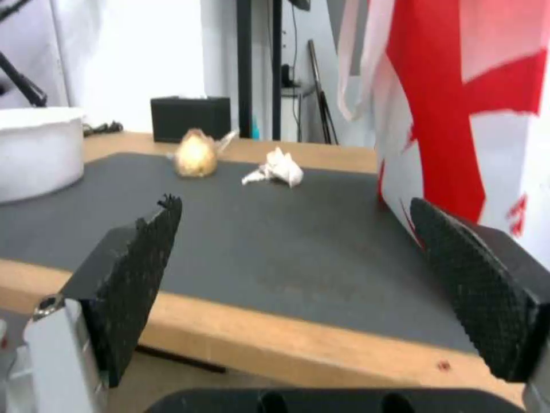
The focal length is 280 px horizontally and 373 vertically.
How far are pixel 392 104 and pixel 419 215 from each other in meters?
0.194

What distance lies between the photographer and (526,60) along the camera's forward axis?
18.5 cm

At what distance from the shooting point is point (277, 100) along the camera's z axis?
59.88 inches

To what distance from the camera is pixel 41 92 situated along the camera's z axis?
0.844 metres

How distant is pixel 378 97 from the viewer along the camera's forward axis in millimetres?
311

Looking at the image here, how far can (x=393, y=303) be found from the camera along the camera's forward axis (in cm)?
27.8

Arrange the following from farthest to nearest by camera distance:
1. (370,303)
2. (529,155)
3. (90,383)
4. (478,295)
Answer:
(370,303) → (529,155) → (478,295) → (90,383)

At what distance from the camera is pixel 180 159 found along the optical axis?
0.537 meters

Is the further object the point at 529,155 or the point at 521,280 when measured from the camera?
the point at 529,155

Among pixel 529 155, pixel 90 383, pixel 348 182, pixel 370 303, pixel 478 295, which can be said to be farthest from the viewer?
pixel 348 182

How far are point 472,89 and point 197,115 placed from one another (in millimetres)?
694

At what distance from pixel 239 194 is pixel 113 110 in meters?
0.762

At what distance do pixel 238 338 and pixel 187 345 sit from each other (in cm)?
5.3

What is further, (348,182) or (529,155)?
(348,182)

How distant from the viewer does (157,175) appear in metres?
0.568

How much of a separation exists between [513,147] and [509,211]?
0.121ft

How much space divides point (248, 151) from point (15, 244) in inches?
19.30

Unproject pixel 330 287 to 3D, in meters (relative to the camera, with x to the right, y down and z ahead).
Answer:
(0.057, 0.067, 0.295)

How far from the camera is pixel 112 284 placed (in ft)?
0.252

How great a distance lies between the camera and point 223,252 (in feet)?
1.126

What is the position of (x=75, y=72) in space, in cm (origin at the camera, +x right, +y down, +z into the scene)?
(-72.0, -35.1, 98.8)

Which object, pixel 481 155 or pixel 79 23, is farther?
pixel 79 23

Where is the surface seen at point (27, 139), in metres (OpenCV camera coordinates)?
(-0.379, -0.072, 0.419)
